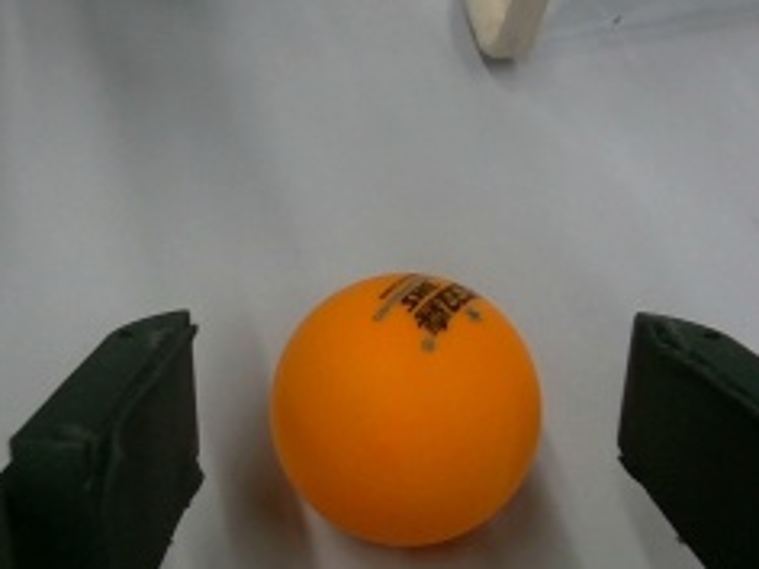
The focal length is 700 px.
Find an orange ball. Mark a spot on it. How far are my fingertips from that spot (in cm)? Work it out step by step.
Where the fingertips would meet: pixel (408, 357), depth ≈ 11.2 cm
Orange ball: pixel (406, 409), depth ≈ 8.8 cm
Forward = object depth − fingertip depth = 8.8 − 11.2 = -2.4 cm
Right of the fingertips ≈ -0.2 cm
Down from the fingertips ≈ 0.5 cm
Straight-line distance = √(forward² + right² + down²) = √((-2.4)² + (-0.2)² + 0.5²) = 2.5 cm
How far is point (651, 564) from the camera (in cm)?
11.8
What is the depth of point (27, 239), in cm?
13.8
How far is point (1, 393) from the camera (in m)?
0.12
